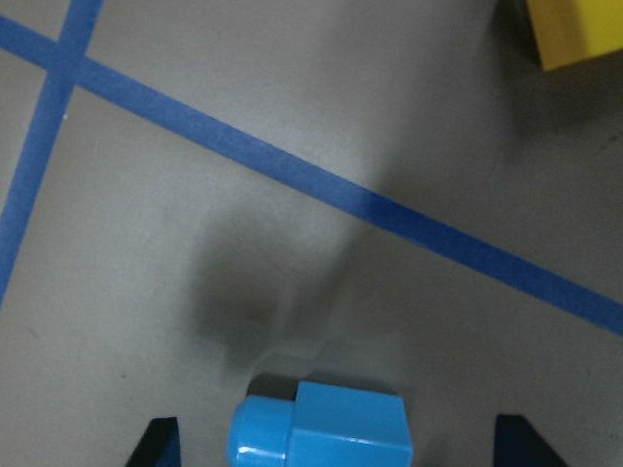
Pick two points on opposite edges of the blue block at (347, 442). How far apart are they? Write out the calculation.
Physical size: about 5.2 cm
Edge pixels: (230, 442), (411, 442)
Size in pixels = 411 - 230 = 181 px
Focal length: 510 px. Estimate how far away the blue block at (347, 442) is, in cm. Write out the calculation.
Depth = focal length * physical size / size in pixels = 510 * 5.2 / 181 = 14.7 cm
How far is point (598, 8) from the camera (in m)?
0.122
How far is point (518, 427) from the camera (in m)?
0.135
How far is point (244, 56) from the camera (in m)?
0.151
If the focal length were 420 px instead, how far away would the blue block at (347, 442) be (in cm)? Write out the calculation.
Depth = focal length * physical size / size in pixels = 420 * 5.2 / 181 = 12.1 cm
